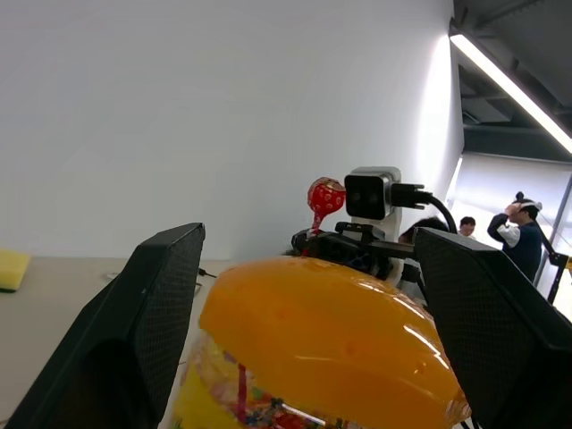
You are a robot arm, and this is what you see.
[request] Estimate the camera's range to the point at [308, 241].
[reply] approx. 30.7 cm
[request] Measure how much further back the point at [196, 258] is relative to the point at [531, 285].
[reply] approx. 3.4 cm
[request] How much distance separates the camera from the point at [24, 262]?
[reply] approx. 51.1 cm
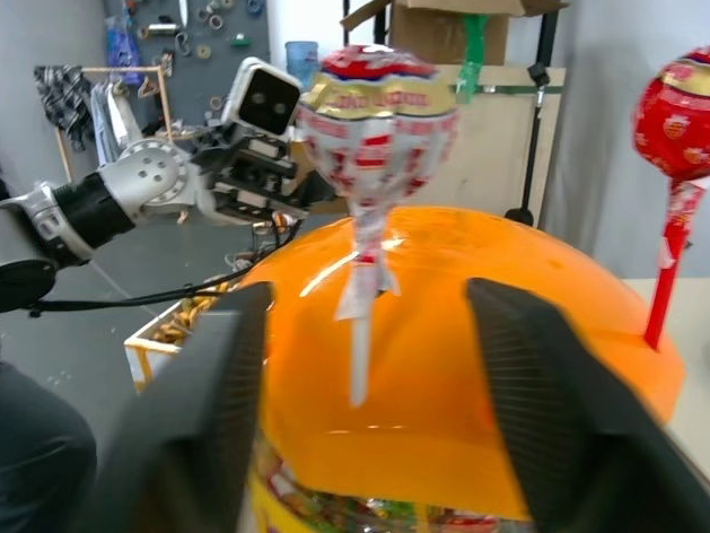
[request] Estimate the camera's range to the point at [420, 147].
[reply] approx. 9.6 cm
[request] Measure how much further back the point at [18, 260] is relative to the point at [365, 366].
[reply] approx. 19.7 cm
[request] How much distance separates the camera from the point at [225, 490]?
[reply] approx. 6.9 cm
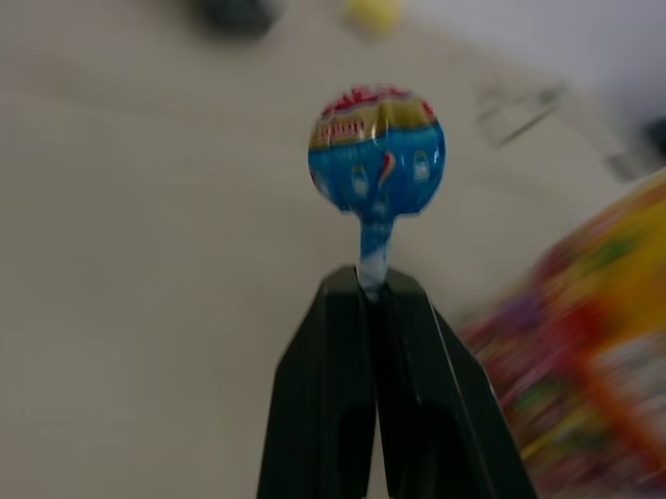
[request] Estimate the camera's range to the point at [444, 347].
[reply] approx. 6.7 cm
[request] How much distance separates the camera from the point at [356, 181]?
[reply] approx. 8.2 cm
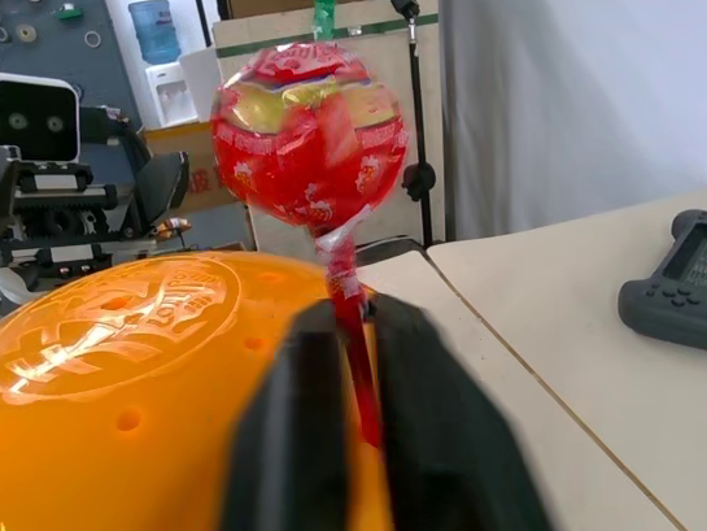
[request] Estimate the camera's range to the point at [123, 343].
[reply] approx. 12.0 cm
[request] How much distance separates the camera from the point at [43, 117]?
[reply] approx. 24.9 cm
